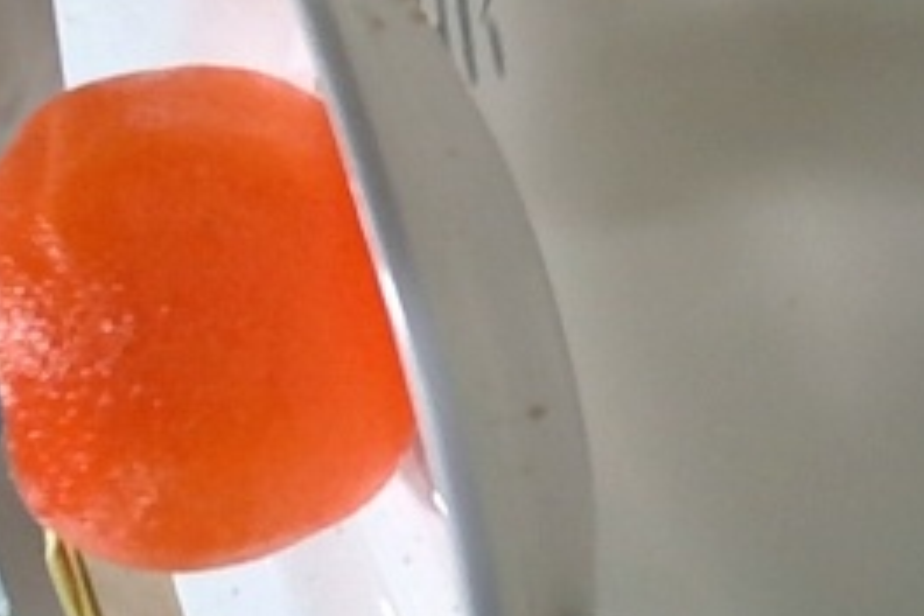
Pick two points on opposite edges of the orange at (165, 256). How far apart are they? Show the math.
Physical size ~ 6.7 cm
Opposite edges: (121, 80), (241, 559)
Apparent size = sqrt((241 - 121)**2 + (559 - 80)**2) = 494 px
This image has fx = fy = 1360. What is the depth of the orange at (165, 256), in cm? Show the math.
Distance = focal length * physical size / apparent size = 1360 * 6.7 / 494 = 18.4 cm
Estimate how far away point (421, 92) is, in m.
0.145
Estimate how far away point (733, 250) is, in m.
0.223
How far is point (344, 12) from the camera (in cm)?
12.8
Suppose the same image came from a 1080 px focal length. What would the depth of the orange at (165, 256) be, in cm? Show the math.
Distance = focal length * physical size / apparent size = 1080 * 6.7 / 494 = 14.6 cm
